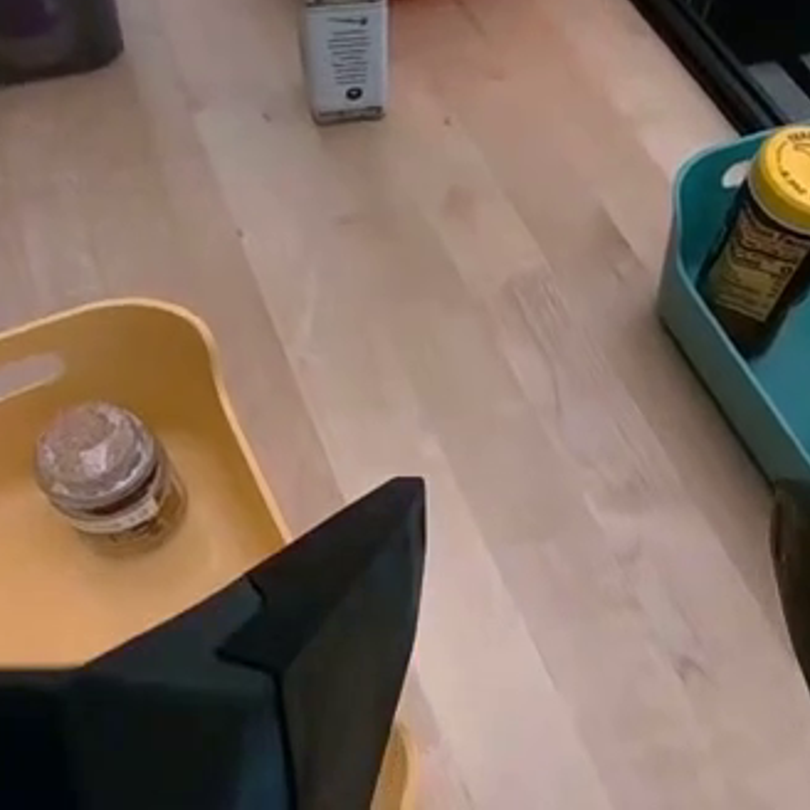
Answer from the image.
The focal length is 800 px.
Any idea how wide the grey-lidded jar seen at (109, 485) is? Answer in m.
0.037
Please tell me the depth of the grey-lidded jar seen at (109, 485) as seen from the camera. Answer in m.
0.265
